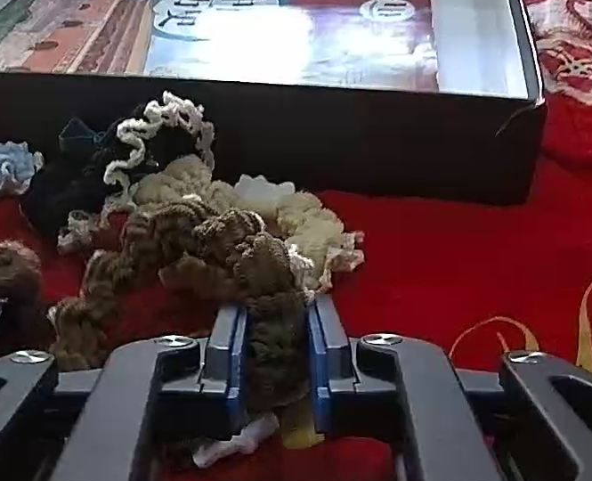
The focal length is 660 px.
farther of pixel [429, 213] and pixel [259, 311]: pixel [429, 213]
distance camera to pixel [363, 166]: 22.7cm
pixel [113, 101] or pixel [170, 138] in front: pixel [170, 138]
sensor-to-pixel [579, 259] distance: 20.3cm
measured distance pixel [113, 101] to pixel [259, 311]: 12.6cm
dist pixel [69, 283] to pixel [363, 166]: 10.6cm
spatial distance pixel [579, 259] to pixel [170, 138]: 13.6cm
